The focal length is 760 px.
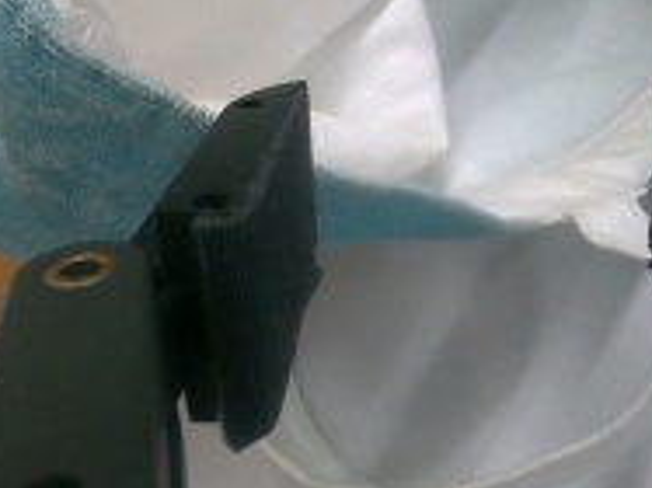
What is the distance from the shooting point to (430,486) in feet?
0.571

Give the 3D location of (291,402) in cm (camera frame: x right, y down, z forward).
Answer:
(-0.7, 3.7, 18.1)

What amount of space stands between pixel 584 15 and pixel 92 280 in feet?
0.663

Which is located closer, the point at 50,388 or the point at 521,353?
the point at 50,388

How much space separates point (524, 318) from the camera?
0.193m

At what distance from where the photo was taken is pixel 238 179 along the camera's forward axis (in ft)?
0.285

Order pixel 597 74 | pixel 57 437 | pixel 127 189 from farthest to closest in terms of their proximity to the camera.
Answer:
1. pixel 597 74
2. pixel 127 189
3. pixel 57 437

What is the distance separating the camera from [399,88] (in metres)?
0.189

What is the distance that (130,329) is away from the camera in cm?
7.2

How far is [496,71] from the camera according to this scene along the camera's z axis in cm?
22.3

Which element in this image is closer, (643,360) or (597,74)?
(643,360)

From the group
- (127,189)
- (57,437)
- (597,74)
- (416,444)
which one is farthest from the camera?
(597,74)

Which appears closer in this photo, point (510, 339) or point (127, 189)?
point (127, 189)

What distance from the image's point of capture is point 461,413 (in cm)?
18.2

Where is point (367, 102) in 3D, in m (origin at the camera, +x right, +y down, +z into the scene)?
(0.011, -0.035, 0.189)

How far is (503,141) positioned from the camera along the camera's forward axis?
0.208 metres

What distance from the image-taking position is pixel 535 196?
0.607 feet

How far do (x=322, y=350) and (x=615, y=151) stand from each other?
0.308 ft

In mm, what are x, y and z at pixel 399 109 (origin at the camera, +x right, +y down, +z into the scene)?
(19, -34, 189)

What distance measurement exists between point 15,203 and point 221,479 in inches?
3.24

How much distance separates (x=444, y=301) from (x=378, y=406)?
0.107ft

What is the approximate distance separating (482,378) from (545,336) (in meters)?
0.020
